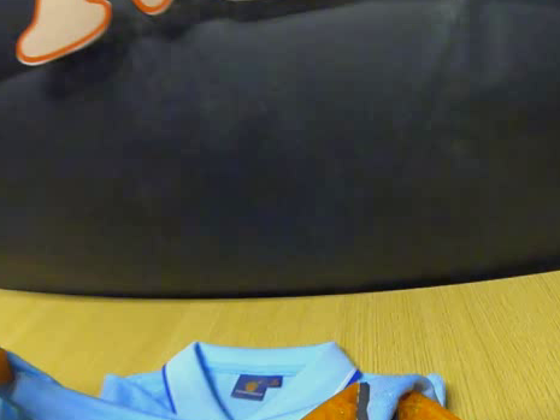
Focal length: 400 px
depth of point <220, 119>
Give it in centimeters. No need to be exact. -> 33 centimeters
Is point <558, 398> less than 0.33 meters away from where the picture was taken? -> yes
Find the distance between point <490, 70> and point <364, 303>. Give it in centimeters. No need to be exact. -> 28 centimeters
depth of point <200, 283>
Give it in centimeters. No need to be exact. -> 42 centimeters
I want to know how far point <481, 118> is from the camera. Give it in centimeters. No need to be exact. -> 30 centimeters
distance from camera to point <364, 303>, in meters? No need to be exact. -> 0.37 meters
